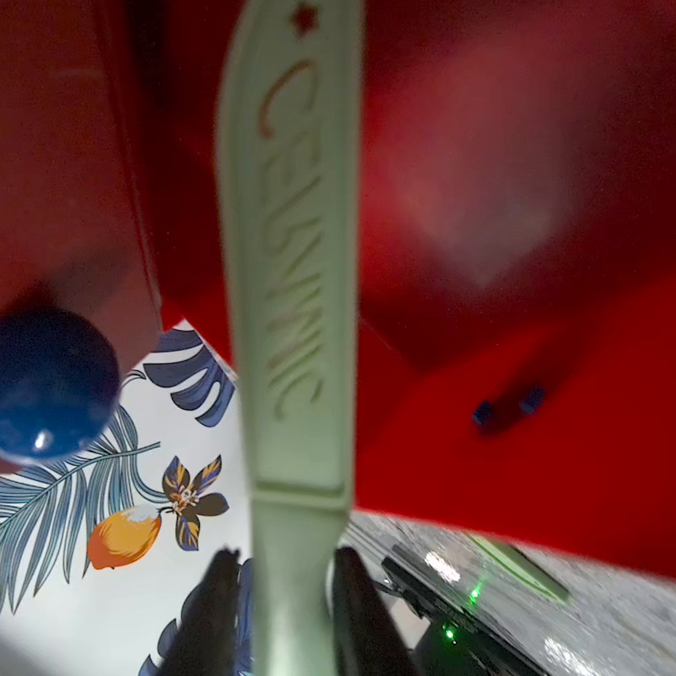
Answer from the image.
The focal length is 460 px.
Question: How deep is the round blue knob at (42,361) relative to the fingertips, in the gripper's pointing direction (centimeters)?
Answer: 1.2 centimeters.

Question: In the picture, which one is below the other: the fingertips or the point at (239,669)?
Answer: The point at (239,669).

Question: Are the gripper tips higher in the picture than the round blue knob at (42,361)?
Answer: No.

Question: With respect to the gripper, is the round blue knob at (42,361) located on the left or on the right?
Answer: Left.

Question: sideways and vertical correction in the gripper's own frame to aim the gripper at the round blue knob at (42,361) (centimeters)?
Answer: Left: 4.8 centimeters, then up: 4.1 centimeters.

